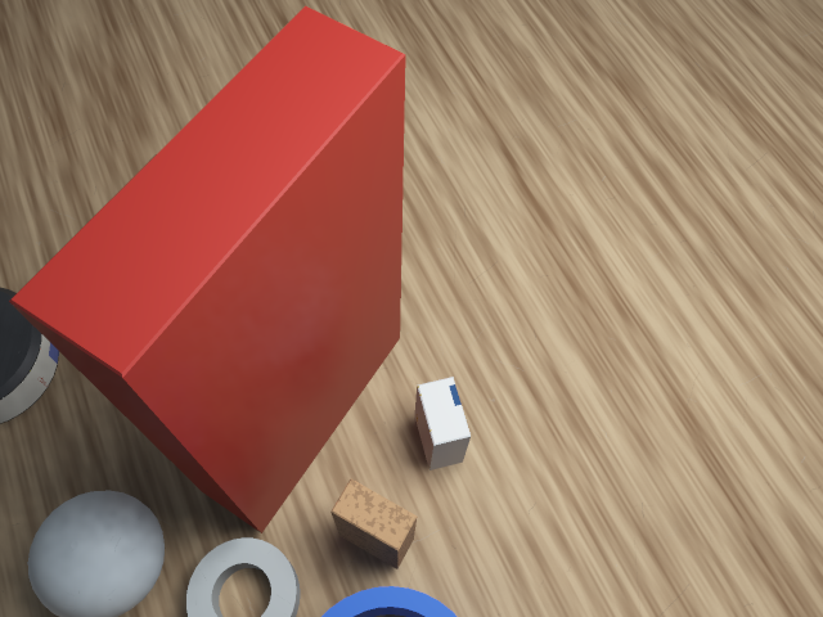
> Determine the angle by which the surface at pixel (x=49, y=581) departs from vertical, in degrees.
52
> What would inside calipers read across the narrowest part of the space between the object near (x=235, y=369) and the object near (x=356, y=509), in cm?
3.8
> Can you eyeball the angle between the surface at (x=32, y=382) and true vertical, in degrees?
0
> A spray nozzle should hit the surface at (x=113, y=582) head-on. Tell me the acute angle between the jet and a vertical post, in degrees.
48
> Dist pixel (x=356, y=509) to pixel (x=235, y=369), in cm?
12.8
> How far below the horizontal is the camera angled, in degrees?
63
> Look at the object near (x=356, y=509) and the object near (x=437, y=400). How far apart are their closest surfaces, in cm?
4.0
